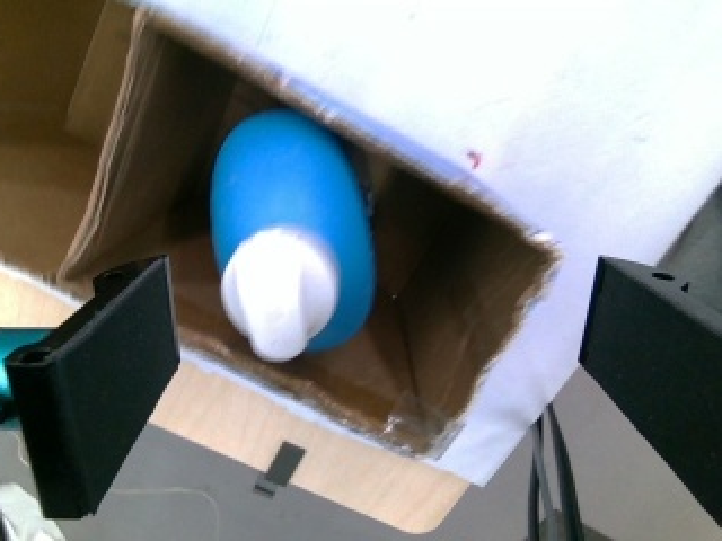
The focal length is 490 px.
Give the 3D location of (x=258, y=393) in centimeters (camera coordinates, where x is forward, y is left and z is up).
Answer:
(39.7, 8.4, -10.1)

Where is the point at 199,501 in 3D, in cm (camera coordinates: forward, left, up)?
(127.2, 42.8, -61.3)

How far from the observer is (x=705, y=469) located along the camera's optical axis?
0.253 feet

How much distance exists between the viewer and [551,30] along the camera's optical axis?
0.947 feet

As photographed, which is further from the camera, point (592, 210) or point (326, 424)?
point (326, 424)

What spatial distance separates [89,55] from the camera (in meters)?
0.296

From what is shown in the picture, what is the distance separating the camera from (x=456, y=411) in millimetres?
189

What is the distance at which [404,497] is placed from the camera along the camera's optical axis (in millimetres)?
428

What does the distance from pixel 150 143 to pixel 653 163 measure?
294 millimetres

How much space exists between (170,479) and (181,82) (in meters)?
1.298

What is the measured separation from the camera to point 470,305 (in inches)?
8.59

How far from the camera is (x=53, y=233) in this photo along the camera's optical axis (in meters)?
0.194

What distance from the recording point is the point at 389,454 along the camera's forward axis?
1.352 ft

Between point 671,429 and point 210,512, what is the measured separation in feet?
4.669

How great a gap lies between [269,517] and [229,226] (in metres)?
1.323

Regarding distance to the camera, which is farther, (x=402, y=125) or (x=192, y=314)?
(x=402, y=125)

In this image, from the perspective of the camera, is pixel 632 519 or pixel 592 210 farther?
pixel 632 519
